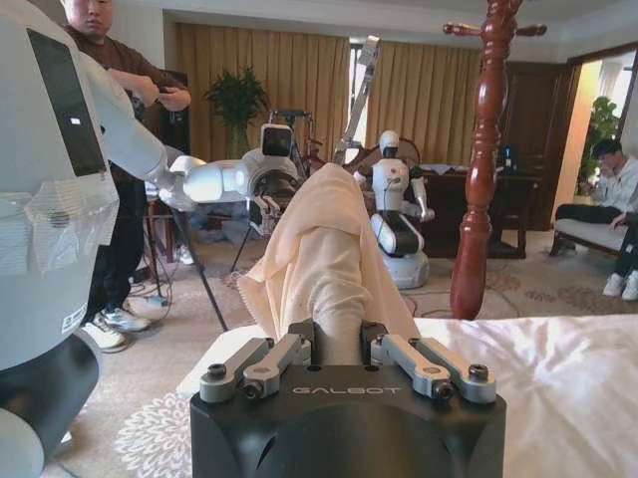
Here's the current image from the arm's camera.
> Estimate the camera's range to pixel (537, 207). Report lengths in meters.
roughly 5.01 m
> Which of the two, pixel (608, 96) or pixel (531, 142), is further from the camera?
pixel (531, 142)
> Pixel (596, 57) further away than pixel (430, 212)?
yes
